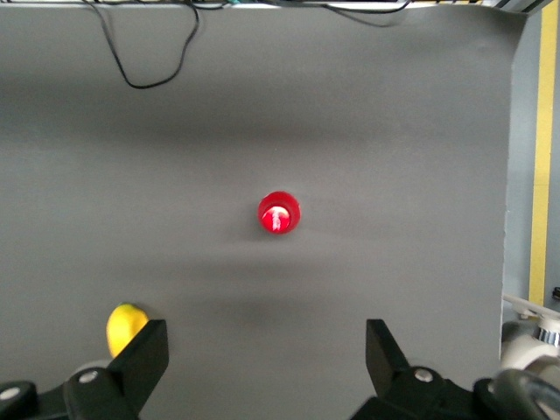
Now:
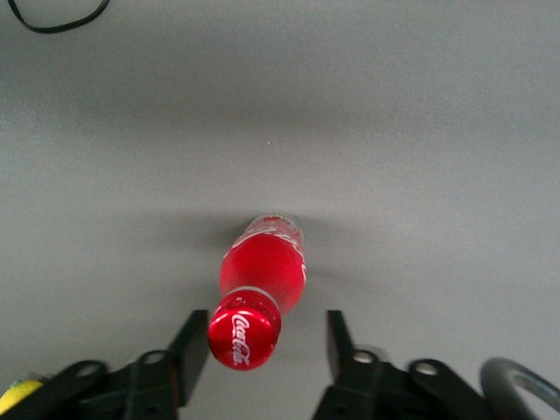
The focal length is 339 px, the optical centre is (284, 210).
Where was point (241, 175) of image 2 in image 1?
[259, 170]
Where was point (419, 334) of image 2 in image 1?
[371, 266]
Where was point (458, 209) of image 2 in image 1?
[389, 187]
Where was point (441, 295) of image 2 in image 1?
[383, 240]
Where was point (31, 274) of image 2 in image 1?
[127, 235]
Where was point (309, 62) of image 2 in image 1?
[298, 102]
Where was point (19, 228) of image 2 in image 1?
[120, 206]
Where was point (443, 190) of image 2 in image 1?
[380, 175]
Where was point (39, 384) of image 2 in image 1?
[132, 305]
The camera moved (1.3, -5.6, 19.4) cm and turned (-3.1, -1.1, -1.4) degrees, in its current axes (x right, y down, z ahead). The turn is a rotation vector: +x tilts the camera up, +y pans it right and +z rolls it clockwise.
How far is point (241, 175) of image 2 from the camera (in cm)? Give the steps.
Match in image 1: (259, 170)
Lens distortion: small
With the camera's turn undone = (259, 170) rotated by (3.1, 1.1, 1.4) degrees = (267, 151)
Parallax in x = 267 − 241 = 26 px
Pixels from centre = 267 − 284 = -17 px
Depth = (focal length × move right − pixels from centre × move ahead) ÷ parallax = (339 × 1.3 − (-17) × 19.4) ÷ 26 = (440.7 − (-329.8)) ÷ 26 = 770.5 ÷ 26 = 29.6 cm
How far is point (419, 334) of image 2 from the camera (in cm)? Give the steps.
Match in image 1: (371, 266)
Lens distortion: small
With the camera's turn undone = (371, 266) rotated by (3.1, 1.1, 1.4) degrees = (376, 250)
Parallax in y = 250 − 334 = -84 px
Pixels from centre = 250 − 210 = 40 px
Depth = (focal length × move down − pixels from centre × move ahead) ÷ parallax = (339 × (-5.6) − 40 × 19.4) ÷ (-84) = (-1898.4 − 776) ÷ (-84) = -2674.4 ÷ (-84) = 31.8 cm
